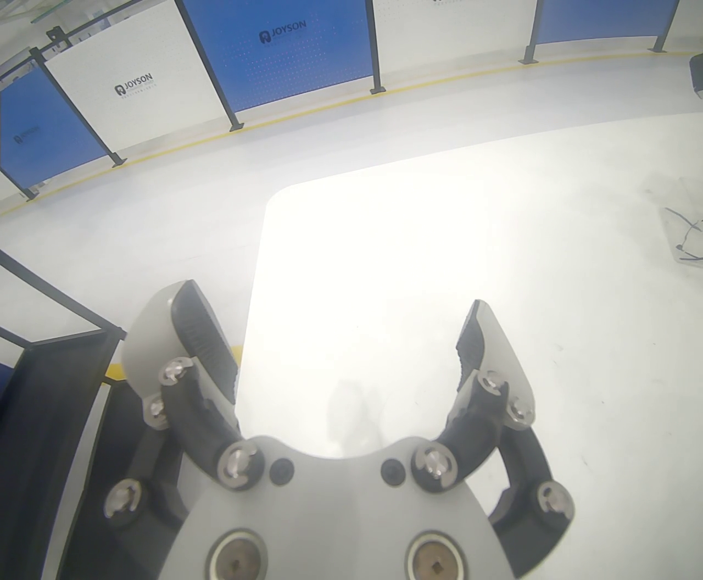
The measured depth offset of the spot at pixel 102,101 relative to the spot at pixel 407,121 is 0.36 metres.
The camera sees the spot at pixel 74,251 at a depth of 1.95 metres.
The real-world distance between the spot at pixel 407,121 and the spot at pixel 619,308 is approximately 2.21 metres.
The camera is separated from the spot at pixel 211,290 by 1.39 metres.
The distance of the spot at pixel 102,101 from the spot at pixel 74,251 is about 1.61 metres.
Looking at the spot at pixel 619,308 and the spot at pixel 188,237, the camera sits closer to the spot at pixel 619,308.
